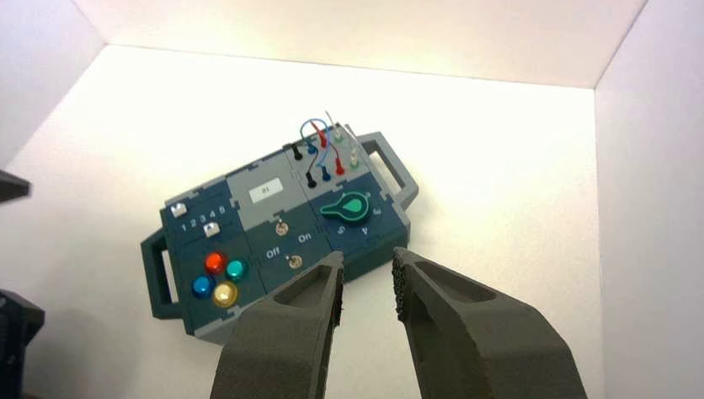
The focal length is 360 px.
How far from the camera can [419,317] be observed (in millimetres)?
117

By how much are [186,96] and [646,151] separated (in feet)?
2.712

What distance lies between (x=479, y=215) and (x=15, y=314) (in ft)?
2.117

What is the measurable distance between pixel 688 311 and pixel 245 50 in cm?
87.0

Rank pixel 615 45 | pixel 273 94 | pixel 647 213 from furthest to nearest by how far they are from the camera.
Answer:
pixel 273 94, pixel 615 45, pixel 647 213

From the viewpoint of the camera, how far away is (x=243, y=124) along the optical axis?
718 mm

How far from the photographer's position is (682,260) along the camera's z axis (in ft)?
1.200

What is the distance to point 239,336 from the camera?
0.235 feet

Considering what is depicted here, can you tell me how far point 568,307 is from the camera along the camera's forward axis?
0.492 m

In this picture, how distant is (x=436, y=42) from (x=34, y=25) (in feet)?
2.822

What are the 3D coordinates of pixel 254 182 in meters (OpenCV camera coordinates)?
(-0.149, -0.026, 0.548)

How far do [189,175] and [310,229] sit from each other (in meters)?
0.313

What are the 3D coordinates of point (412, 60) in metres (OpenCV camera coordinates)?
(0.122, -0.284, 0.727)

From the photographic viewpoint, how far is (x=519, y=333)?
7.4 cm

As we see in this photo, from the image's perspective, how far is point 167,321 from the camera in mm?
543

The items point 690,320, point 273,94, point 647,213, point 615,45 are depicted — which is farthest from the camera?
point 273,94

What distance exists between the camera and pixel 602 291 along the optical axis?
504 millimetres

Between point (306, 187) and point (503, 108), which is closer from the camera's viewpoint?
point (306, 187)

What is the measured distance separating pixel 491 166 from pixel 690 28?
28.5 cm

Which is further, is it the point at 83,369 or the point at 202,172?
the point at 202,172

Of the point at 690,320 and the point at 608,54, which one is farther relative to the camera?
the point at 608,54

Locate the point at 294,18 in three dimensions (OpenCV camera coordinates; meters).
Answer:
(-0.116, -0.365, 0.713)

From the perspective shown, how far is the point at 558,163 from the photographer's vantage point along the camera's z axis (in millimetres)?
602
